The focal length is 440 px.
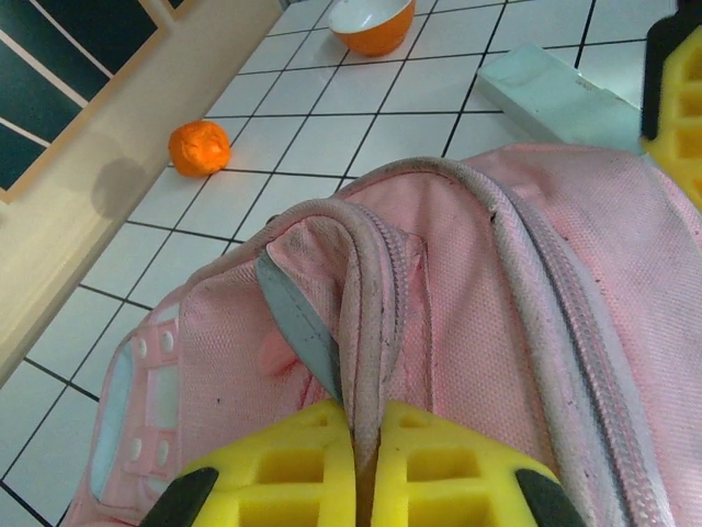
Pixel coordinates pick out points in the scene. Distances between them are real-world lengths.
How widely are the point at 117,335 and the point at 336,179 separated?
0.287 m

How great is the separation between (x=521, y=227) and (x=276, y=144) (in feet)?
1.616

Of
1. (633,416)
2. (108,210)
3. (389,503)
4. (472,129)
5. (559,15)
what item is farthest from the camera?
(108,210)

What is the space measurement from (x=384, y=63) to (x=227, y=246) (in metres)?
0.313

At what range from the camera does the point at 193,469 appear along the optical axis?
0.064 metres

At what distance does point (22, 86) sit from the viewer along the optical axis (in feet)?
1.616

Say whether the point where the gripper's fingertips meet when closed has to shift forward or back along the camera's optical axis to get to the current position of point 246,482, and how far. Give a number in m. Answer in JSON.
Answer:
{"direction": "back", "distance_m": 0.032}

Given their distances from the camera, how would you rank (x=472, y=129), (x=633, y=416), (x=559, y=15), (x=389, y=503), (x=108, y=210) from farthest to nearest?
(x=108, y=210) > (x=559, y=15) > (x=472, y=129) > (x=633, y=416) > (x=389, y=503)

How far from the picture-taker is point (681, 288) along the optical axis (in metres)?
0.096

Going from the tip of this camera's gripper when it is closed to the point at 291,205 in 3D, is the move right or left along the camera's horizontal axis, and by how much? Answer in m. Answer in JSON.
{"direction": "left", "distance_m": 0.064}

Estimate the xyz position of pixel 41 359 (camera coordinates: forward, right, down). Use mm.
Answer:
(484, -347, 106)

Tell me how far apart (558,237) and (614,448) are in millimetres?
44

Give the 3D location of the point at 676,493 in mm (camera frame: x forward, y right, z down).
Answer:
(77, 59, 41)

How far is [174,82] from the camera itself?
25.69 inches

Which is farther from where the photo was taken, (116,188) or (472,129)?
(116,188)

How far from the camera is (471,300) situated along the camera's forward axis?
94 mm

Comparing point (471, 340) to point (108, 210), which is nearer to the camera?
point (471, 340)

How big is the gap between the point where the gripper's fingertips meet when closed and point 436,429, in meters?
0.022

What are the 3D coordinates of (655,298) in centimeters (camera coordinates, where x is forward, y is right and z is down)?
(9.4, 6.7, 0.7)

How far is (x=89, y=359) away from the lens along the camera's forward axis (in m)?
0.455

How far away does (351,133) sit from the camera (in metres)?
0.506

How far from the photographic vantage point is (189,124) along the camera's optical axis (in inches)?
20.90

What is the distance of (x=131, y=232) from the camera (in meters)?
0.558

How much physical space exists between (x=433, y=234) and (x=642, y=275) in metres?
0.047

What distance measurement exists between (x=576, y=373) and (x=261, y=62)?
2.374 feet

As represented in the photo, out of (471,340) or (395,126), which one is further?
(395,126)

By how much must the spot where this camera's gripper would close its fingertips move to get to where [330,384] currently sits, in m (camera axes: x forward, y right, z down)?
(-0.001, -0.005, -0.009)
